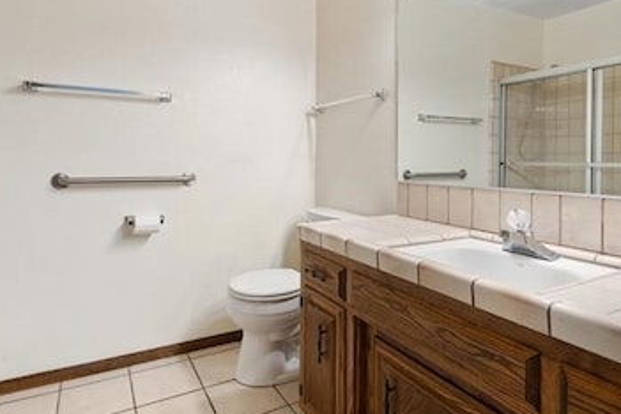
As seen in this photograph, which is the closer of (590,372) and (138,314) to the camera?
(590,372)

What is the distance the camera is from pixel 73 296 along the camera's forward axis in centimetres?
192

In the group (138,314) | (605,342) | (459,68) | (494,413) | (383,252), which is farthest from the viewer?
(138,314)

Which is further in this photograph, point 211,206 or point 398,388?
point 211,206

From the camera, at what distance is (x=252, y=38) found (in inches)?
86.5

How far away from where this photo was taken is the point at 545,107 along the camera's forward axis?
1347 mm

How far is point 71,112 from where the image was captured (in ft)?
5.92

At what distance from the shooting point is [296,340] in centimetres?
211

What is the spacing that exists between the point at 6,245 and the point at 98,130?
609 mm

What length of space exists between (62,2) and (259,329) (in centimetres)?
171

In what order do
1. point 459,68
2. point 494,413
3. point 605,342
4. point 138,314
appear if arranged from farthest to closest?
point 138,314, point 459,68, point 494,413, point 605,342

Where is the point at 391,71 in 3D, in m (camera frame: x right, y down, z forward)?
(0.37, -0.64, 1.87)

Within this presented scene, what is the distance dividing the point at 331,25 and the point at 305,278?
1462 millimetres

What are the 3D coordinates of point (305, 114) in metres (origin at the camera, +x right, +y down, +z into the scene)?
(-0.04, -0.57, 2.42)

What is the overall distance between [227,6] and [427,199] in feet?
4.74

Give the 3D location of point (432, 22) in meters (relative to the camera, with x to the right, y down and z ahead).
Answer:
(0.51, -0.79, 1.68)

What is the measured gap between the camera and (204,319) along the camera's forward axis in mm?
2256

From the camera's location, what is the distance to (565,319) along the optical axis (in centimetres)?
76

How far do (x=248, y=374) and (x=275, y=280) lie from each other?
0.41 m

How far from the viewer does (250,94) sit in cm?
223

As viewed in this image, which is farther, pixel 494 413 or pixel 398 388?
pixel 398 388

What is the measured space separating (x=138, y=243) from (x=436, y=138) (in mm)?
1466

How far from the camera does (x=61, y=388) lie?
1.91 meters
